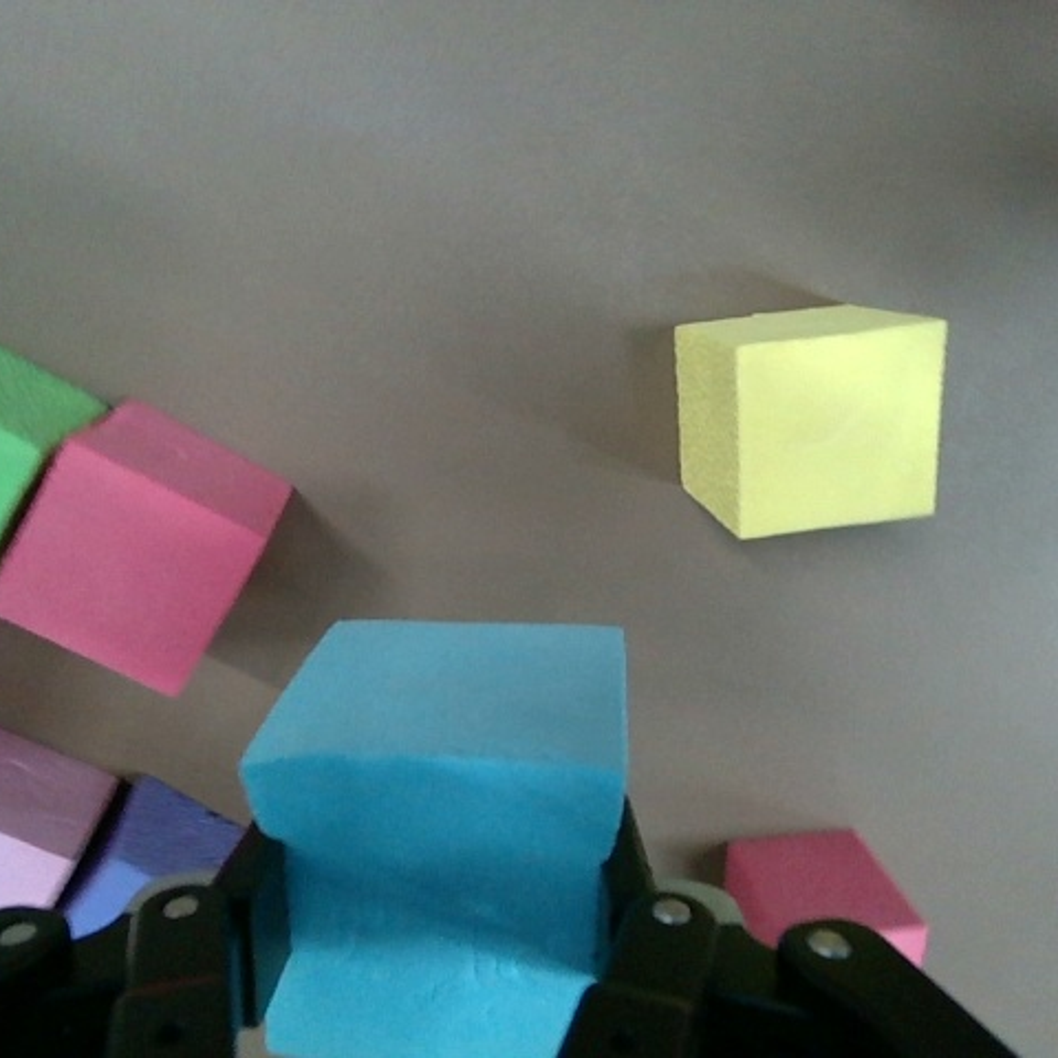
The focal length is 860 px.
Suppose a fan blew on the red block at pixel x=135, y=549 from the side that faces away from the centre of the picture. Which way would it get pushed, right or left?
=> right
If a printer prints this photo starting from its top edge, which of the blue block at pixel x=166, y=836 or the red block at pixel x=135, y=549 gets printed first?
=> the red block
